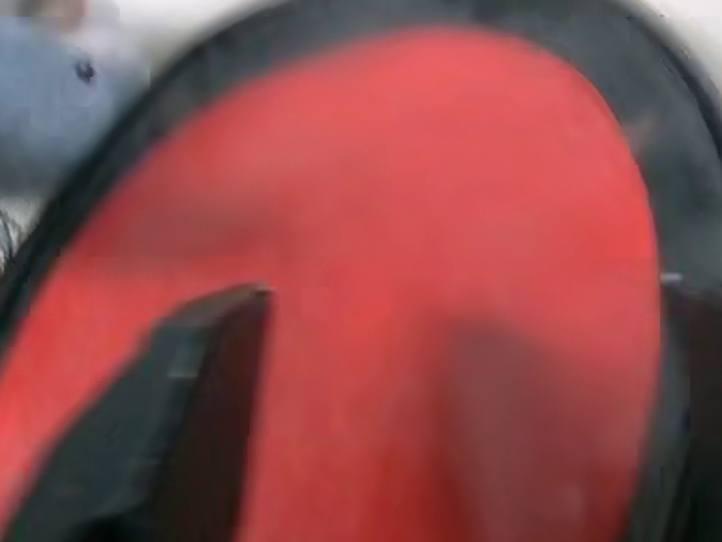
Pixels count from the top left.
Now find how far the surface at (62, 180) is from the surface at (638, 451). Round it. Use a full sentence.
The vector from the surface at (638, 451) to the surface at (62, 180) has a length of 18 cm.
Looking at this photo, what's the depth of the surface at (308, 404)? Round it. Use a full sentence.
The camera is separated from the surface at (308, 404) by 14 cm.
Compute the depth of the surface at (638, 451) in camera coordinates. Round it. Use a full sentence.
Seen from the camera, the surface at (638, 451) lies at a depth of 11 cm.
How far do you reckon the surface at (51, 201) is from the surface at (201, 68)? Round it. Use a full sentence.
Going straight from the surface at (51, 201) to the surface at (201, 68) covers 6 cm.
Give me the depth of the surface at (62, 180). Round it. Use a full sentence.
The surface at (62, 180) lies at roughly 22 cm from the camera.
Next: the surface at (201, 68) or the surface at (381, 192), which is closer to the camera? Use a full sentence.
Of the surface at (201, 68) and the surface at (381, 192), the lower depth value goes to the surface at (381, 192).
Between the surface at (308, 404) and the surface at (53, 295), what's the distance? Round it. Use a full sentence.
In the real scene, the surface at (308, 404) and the surface at (53, 295) are separated by 10 cm, point to point.
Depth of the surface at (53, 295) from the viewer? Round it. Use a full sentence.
From where the picture was taken, the surface at (53, 295) is about 21 cm away.
